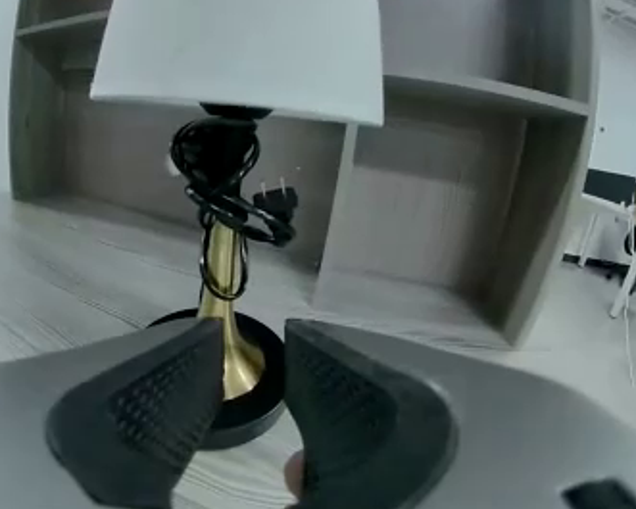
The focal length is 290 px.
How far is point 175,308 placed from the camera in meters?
0.285

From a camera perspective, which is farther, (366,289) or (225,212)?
(366,289)

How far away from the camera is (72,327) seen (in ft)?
0.696

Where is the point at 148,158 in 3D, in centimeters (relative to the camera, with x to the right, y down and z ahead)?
(-30.1, -16.4, 43.8)

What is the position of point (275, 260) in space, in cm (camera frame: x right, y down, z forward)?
(-6.2, 1.0, 43.6)

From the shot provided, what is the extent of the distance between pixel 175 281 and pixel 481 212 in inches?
16.63

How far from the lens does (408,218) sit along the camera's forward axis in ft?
1.389

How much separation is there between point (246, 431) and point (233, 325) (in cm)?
7.2

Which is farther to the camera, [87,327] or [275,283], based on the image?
[275,283]

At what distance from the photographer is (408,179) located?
0.403 meters

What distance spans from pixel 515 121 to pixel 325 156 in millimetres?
276

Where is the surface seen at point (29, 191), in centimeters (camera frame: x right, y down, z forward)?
(-56.9, -9.5, 39.3)

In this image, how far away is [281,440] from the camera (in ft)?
0.650

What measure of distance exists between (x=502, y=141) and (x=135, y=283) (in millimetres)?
511

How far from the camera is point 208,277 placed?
17.8cm

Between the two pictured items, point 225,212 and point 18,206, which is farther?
point 18,206

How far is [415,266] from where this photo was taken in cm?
45.0

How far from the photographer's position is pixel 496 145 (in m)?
0.370

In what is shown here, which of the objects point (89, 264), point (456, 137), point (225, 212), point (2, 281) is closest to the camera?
point (225, 212)

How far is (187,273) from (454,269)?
1.250ft

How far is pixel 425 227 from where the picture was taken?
42.6 centimetres

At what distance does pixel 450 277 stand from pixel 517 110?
0.823 feet

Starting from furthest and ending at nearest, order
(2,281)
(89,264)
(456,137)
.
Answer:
(456,137) > (89,264) > (2,281)
